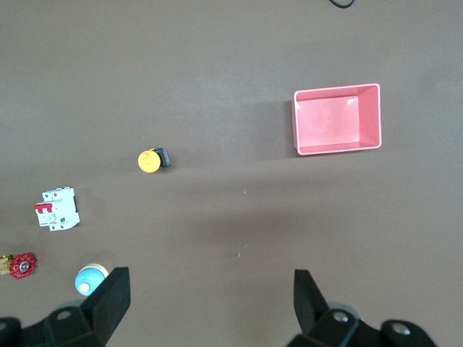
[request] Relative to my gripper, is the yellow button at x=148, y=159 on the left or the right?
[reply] left
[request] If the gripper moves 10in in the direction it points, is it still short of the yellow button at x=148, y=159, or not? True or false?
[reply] true
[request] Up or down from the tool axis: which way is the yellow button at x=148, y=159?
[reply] up
